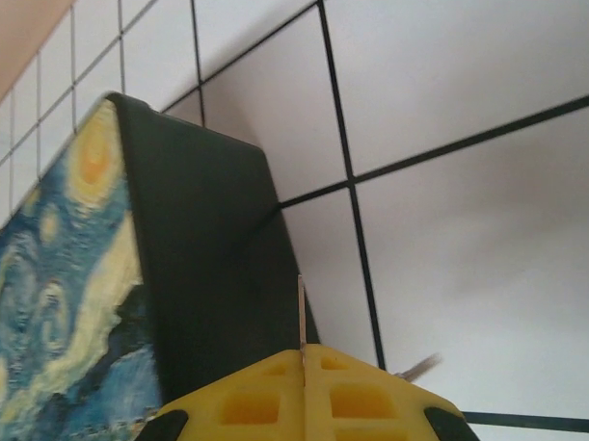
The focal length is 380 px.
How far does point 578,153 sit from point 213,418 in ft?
0.441

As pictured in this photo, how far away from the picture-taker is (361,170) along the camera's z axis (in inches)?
6.83

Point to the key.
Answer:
(301, 306)

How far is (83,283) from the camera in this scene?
0.486 feet

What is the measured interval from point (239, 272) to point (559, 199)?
0.118m

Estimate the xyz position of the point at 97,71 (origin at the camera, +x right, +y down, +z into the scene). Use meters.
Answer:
(-0.187, -0.142, 0.362)

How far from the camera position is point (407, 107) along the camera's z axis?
0.162 metres

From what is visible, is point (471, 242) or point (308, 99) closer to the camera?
point (471, 242)

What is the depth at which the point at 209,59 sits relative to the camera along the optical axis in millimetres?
252

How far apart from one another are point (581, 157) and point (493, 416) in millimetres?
93

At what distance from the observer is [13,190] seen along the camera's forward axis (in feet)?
1.631

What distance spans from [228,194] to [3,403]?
0.543 ft

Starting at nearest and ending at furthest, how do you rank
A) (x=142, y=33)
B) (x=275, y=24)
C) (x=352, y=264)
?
(x=352, y=264) < (x=275, y=24) < (x=142, y=33)

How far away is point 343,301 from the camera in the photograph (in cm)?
17.3

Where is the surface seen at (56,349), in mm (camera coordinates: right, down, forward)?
(-101, 55, 159)

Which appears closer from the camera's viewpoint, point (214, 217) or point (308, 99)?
point (214, 217)

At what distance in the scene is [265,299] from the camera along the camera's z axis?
16.1 cm

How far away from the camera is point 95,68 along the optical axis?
36.6cm
